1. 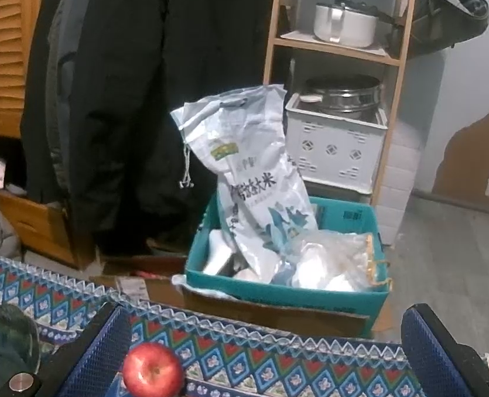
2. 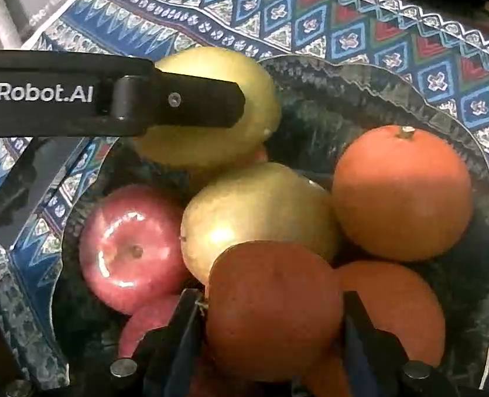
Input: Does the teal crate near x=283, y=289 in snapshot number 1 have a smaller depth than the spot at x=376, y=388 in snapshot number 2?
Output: No.
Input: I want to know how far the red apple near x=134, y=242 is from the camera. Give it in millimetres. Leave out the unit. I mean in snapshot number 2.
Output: 174
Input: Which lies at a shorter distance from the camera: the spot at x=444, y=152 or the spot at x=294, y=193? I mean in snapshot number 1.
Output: spot at x=294, y=193
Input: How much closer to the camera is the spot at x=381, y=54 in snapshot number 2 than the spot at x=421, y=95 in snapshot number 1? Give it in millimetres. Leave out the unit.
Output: 729
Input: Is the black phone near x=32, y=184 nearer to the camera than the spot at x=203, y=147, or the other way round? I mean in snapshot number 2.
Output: spot at x=203, y=147
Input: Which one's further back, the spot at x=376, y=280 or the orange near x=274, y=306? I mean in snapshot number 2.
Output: spot at x=376, y=280
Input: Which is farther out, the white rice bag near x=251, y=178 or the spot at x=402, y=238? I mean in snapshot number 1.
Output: spot at x=402, y=238
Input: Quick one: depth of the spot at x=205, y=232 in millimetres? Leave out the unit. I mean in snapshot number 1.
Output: 692
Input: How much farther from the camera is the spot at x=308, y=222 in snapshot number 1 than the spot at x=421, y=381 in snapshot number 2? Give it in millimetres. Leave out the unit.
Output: 643
